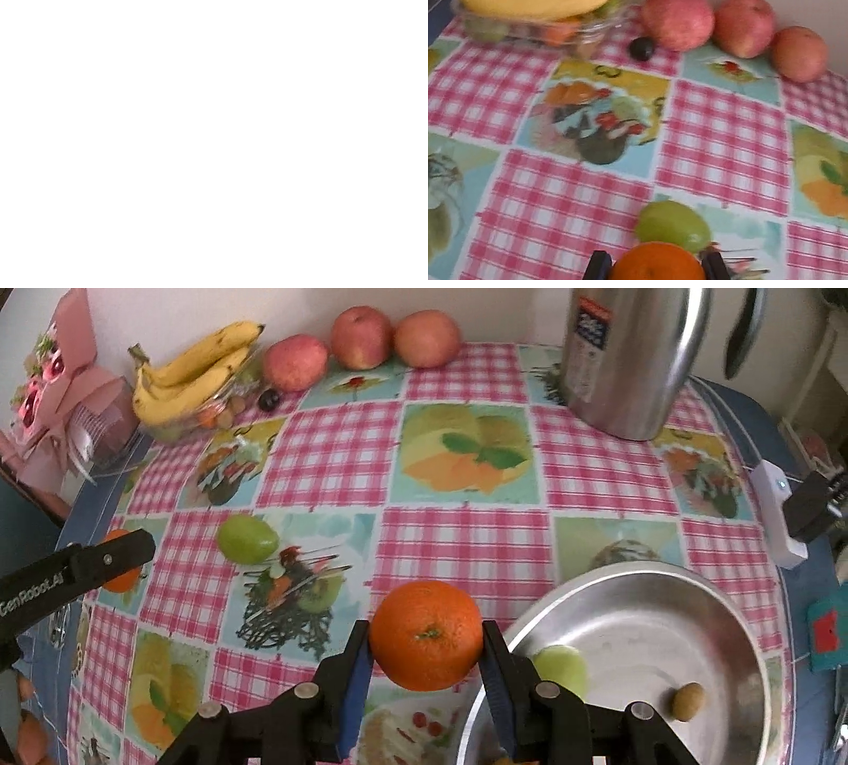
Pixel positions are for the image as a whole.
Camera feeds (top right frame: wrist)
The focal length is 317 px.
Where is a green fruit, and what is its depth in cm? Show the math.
Position in the image: (673, 225)
Edges: (638, 217), (711, 233)
Size in pixels = √((711 - 638)² + (233 - 217)²) = 75 px
Real size ≈ 5.2 cm
Depth = focal length · real size / size in pixels = 317 · 5.2 / 75 = 22.0 cm
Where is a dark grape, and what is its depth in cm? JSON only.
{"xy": [642, 49], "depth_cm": 30.3}
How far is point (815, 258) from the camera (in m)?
0.247
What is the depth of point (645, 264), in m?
0.100
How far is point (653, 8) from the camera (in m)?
0.293
